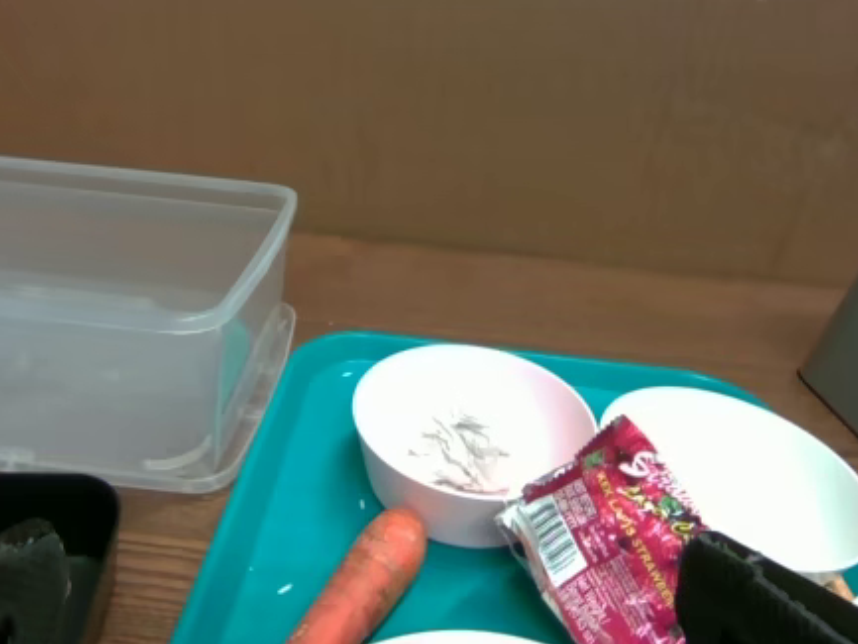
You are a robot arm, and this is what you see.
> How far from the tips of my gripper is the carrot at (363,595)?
17 centimetres
